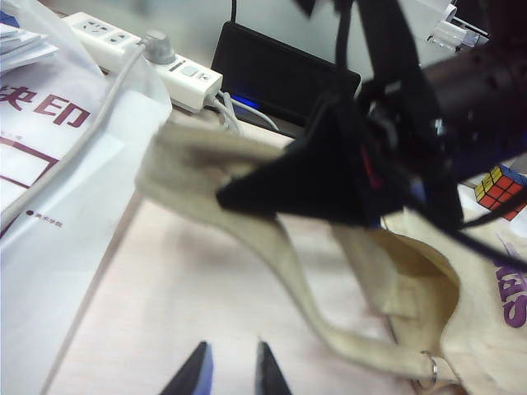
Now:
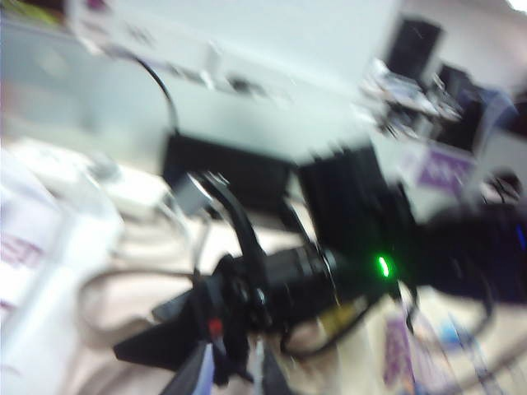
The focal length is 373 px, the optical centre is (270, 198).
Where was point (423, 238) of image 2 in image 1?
moved
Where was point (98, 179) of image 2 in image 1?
[149, 59]
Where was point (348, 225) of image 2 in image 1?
moved
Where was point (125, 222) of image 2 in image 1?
[174, 111]
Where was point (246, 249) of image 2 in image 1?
moved
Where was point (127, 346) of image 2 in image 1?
moved
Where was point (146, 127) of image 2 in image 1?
[202, 16]
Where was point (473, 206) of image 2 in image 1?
moved
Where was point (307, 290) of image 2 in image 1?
moved
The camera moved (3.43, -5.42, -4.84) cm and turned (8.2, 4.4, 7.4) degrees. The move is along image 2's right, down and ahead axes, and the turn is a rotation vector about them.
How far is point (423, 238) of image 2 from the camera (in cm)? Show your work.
In image 1: it moved, so can't triangulate
Depth ≈ 23.7 cm
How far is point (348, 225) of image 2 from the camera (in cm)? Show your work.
In image 1: it moved, so can't triangulate
Depth ≈ 26.0 cm
